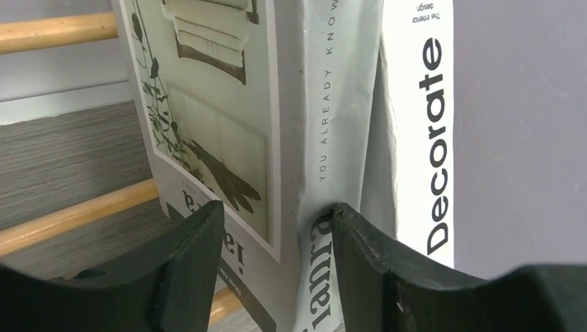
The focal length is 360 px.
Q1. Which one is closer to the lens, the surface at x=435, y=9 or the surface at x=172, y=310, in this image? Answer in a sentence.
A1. The surface at x=172, y=310 is closest.

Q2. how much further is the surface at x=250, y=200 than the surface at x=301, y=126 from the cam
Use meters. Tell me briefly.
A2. Something like 0.042 m.

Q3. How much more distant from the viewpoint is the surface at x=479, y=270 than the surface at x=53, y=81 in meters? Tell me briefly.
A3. Approximately 0.072 m.

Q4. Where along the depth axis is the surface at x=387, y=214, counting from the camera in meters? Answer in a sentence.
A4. The surface at x=387, y=214 sits about 0.142 m away.

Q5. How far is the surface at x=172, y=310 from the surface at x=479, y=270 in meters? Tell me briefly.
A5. Straight line: 0.362 m.

